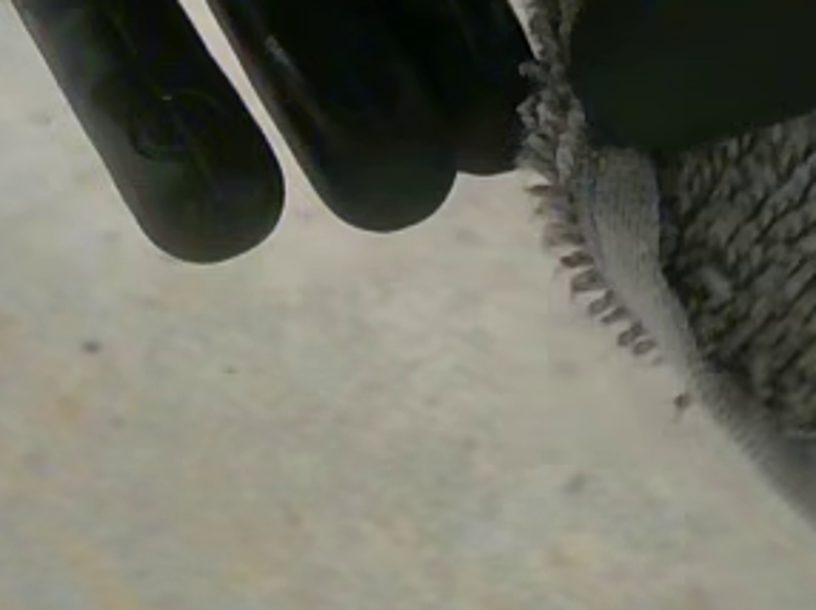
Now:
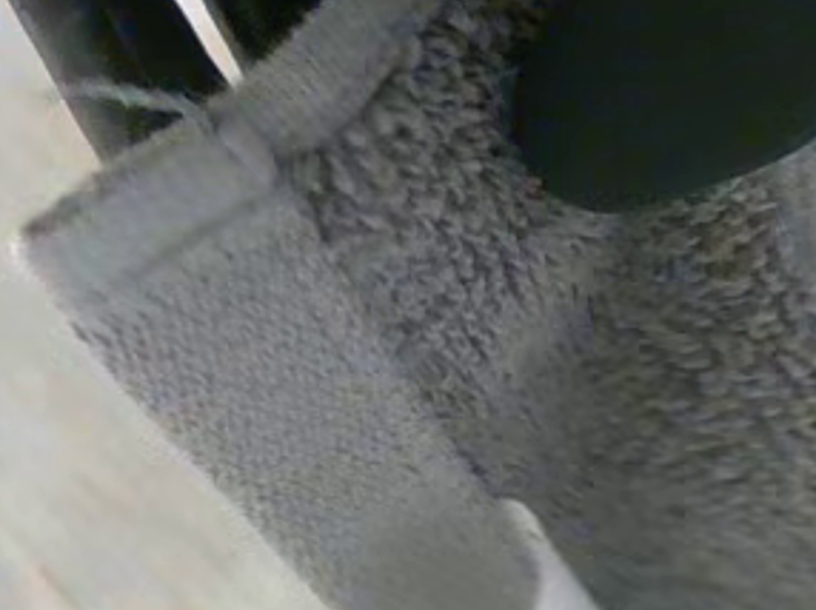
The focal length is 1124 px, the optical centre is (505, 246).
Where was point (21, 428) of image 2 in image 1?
out of view
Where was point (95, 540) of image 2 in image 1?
out of view
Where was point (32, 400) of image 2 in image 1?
out of view
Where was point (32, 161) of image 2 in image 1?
out of view
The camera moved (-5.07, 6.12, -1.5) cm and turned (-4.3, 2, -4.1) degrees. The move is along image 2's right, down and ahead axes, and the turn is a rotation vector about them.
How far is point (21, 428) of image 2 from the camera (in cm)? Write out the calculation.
Same point in image 1: out of view, so can't triangulate
Depth ≈ 59.7 cm
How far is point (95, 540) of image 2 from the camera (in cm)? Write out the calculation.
Same point in image 1: out of view, so can't triangulate
Depth ≈ 57.7 cm
